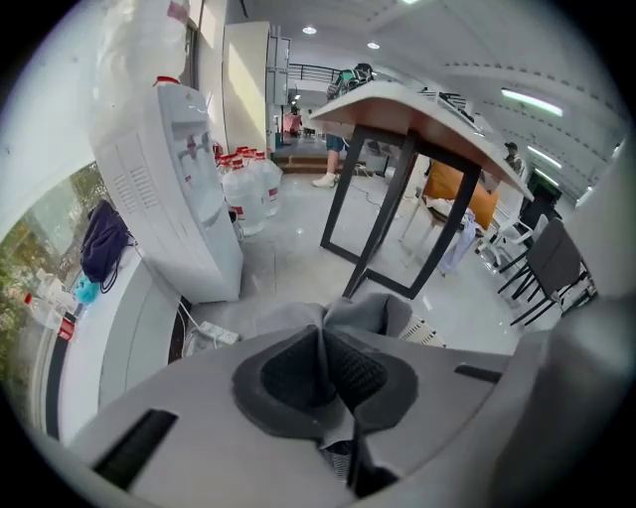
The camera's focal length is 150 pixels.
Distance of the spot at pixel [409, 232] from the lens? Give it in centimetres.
131.8 cm
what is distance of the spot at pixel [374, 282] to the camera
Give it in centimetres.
86.7 cm
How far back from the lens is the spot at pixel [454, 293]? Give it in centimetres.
84.2 cm
